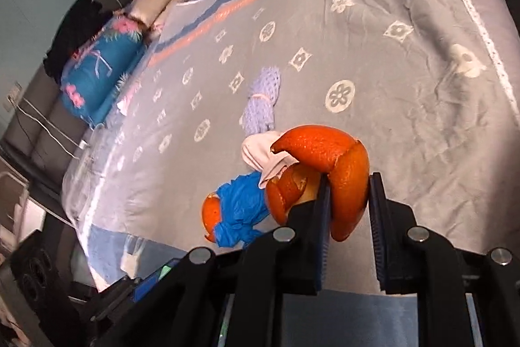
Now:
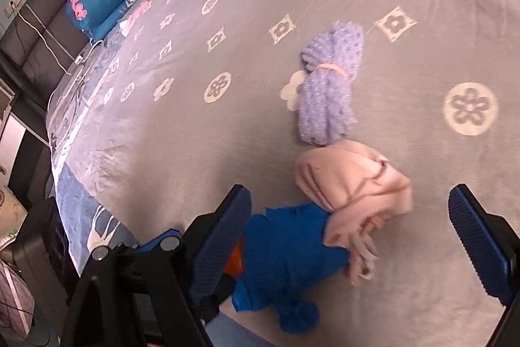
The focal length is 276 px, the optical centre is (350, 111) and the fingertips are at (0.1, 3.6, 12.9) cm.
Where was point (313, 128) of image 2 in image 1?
[251, 133]
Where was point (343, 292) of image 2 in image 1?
[277, 219]
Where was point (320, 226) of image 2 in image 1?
[257, 180]
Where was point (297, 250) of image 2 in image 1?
[246, 194]
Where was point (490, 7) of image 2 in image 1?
[356, 28]
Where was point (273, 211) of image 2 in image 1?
[234, 180]
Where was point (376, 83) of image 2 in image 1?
[289, 99]
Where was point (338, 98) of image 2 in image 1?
[262, 111]
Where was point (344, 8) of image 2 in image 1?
[270, 58]
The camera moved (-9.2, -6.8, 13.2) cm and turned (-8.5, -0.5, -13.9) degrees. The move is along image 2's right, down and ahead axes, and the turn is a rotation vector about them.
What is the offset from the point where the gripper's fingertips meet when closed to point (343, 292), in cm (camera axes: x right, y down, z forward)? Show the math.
Same point in image 1: (277, 219)
Lens distortion: too large to triangulate
Depth by eye ≈ 15.7 cm
Right of the camera ≈ -0.5 cm
Down from the camera ≈ 12.2 cm
Offset = (right, down, depth) - fingertips = (-0.5, 12.2, 15.7) - (0.1, 3.6, 12.9) = (-0.6, 8.6, 2.8) cm
Would the fingertips close on that exact spot? no
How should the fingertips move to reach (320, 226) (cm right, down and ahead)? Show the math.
Same point in image 1: (257, 180)
Lens distortion: small
Corrected for the turn = (257, 180) rotated by (8.5, 0.5, 13.9) degrees = (253, 115)
Disparity in y = 115 - 226 = -111 px
Pixels from centre = 115 - 111 = 4 px
Depth = (focal length · move down - pixels from centre · move ahead) / disparity = (276 · (-6.8) - 4 · 13.2) / (-111) = (-1876.8 - 52.8) / (-111) = -1929.6 / (-111) = 17.4 cm
Right of the camera ≈ -2.0 cm
Down from the camera ≈ 7.7 cm
Offset = (right, down, depth) - fingertips = (-2.0, 7.7, 17.4) - (0.1, 3.6, 12.9) = (-2.1, 4.1, 4.5) cm
Would the fingertips close on that exact spot? no
